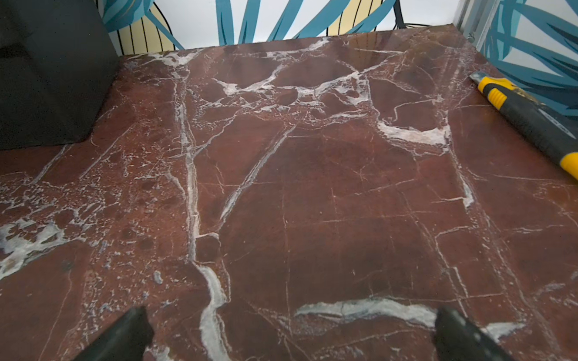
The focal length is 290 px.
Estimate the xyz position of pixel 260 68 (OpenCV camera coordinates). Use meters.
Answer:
(-0.034, -0.128, 0.350)

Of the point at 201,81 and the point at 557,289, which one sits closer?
the point at 557,289

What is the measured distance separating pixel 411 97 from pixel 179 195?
0.806ft

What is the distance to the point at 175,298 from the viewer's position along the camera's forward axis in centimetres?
19.5

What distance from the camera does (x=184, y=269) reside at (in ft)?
0.68

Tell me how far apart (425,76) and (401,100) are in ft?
0.18

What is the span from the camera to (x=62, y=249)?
0.22m

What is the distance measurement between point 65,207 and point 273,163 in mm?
173

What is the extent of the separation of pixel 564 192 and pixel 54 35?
43.2 centimetres

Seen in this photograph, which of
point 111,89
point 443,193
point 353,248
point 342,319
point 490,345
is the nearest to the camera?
point 490,345

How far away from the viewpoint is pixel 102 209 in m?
0.24

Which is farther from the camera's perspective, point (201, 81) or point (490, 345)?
point (201, 81)

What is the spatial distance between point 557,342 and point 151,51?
1.642 ft

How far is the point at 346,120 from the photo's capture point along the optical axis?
0.29m

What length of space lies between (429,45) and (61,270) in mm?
434

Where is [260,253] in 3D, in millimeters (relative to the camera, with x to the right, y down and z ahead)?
(-20, 47, 211)

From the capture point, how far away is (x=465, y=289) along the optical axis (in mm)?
190

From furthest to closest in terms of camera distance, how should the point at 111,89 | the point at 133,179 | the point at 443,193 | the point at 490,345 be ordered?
the point at 111,89
the point at 133,179
the point at 443,193
the point at 490,345

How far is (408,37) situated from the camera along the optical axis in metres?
0.38

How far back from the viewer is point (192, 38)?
409 millimetres

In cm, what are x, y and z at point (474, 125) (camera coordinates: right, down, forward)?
(17.6, -5.0, 27.5)

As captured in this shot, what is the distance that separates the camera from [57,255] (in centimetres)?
21.7

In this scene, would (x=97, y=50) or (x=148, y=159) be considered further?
(x=97, y=50)
